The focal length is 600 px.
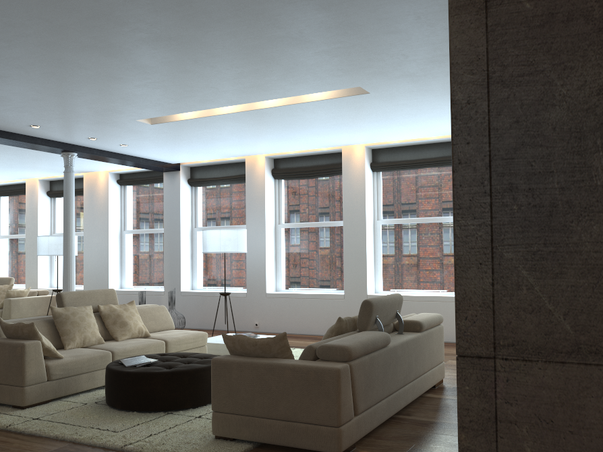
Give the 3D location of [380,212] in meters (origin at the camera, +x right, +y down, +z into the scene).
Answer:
(1.28, -0.21, 9.60)

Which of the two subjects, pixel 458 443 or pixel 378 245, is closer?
pixel 458 443

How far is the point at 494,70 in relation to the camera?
159 centimetres

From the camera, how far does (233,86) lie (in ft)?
19.7

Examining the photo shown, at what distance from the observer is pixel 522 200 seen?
154cm

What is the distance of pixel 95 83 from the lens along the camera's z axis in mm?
5873

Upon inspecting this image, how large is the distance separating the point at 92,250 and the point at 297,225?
14.9 feet

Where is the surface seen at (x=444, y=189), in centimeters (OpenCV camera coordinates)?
(219, -55, 913)

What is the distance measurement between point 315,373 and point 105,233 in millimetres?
9070

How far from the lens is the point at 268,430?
13.0 feet

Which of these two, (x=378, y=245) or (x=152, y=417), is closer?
(x=152, y=417)

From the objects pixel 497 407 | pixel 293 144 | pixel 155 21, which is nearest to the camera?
pixel 497 407

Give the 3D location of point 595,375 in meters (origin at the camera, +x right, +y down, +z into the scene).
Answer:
(0.72, 0.37, 1.44)

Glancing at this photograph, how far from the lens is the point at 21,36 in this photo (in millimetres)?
4625

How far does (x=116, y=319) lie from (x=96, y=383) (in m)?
1.01

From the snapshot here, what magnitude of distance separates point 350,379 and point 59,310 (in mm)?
3626

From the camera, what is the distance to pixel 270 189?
10.4 m

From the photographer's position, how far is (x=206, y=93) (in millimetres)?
6263

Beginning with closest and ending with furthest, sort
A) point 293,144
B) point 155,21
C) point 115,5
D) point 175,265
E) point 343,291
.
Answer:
point 115,5, point 155,21, point 293,144, point 343,291, point 175,265

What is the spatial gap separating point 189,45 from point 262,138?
3860mm

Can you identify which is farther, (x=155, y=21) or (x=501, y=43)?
(x=155, y=21)

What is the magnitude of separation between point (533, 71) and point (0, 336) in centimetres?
550

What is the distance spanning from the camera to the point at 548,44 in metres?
1.53
